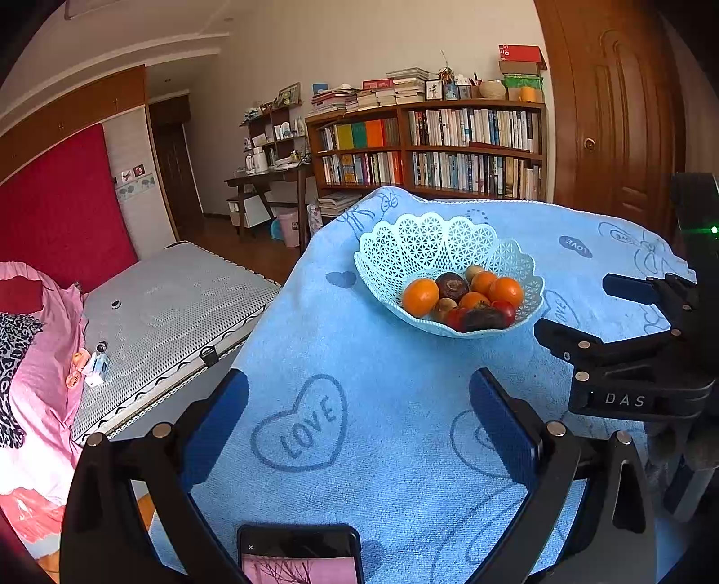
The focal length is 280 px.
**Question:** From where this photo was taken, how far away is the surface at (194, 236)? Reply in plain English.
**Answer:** The depth of the surface at (194, 236) is 346.9 centimeters.

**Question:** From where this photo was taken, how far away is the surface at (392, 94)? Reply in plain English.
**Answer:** The depth of the surface at (392, 94) is 128.5 centimeters.

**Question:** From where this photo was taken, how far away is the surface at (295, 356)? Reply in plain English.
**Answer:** The depth of the surface at (295, 356) is 21.7 centimeters.

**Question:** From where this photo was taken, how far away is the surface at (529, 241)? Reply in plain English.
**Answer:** The depth of the surface at (529, 241) is 41.8 centimeters.

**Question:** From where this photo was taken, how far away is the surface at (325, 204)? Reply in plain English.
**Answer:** The depth of the surface at (325, 204) is 206.3 centimeters.

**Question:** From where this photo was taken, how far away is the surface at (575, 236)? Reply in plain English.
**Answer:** The depth of the surface at (575, 236) is 41.9 centimeters.

